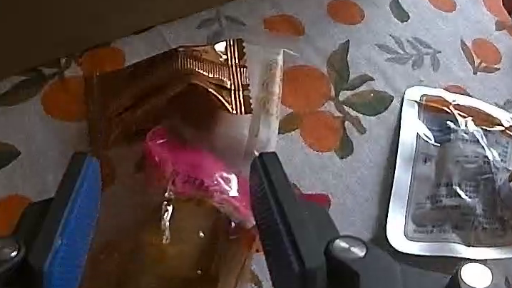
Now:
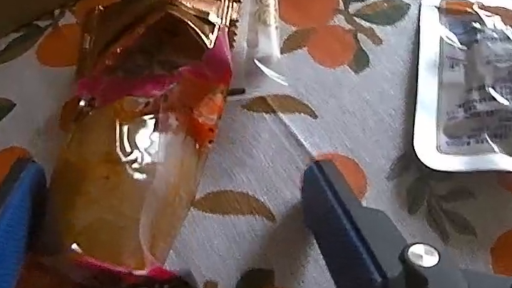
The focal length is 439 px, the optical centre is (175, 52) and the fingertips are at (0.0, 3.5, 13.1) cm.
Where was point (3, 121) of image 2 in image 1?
[9, 168]
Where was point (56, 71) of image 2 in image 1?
[63, 125]
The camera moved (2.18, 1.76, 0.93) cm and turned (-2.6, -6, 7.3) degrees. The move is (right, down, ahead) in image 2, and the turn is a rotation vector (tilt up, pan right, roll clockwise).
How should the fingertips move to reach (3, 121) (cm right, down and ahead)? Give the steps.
In image 1: (9, 168)
Lens distortion: noticeable, but triangulation still works here
Without the rotation = (9, 168) rotated by (2.6, 6, -7.3) degrees = (75, 160)
Shift in x = 75 - 3 = 72 px
Pixels from centre = 75 - 175 = -100 px
Depth = (focal length × move right - pixels from centre × move ahead) / shift = (439 × 2.18 - (-100) × 0.93) / 72 = (957.02 - (-93)) / 72 = 1050.02 / 72 = 14.6 cm
Right of the camera ≈ -6.1 cm
Down from the camera ≈ 2.4 cm
Offset = (right, down, depth) - fingertips = (-6.1, 2.4, 14.6) - (0.0, 3.5, 13.1) = (-6.1, -1.1, 1.5) cm
Would closing now pinch that exact spot? no
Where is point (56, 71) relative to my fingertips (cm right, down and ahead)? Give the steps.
In image 1: (63, 125)
Lens distortion: small
Without the rotation = (63, 125) rotated by (2.6, 6, -7.3) degrees = (120, 114)
Shift in x = 120 - 56 = 64 px
Pixels from centre = 120 - 175 = -55 px
Depth = (focal length × move right - pixels from centre × move ahead) / shift = (439 × 2.18 - (-55) × 0.93) / 64 = (957.02 - (-51.15)) / 64 = 1008.17 / 64 = 15.8 cm
Right of the camera = (x - centre x) × depth / focal length = (56 - 175) × 15.8 / 439 = -4.3 cm
Down from the camera = (y - centre y) × depth / focal length = (71 - 52) × 15.8 / 439 = 0.7 cm
Offset = (right, down, depth) - fingertips = (-4.3, 0.7, 15.8) - (0.0, 3.5, 13.1) = (-4.3, -2.8, 2.7) cm
Would closing now pinch that exact spot? no
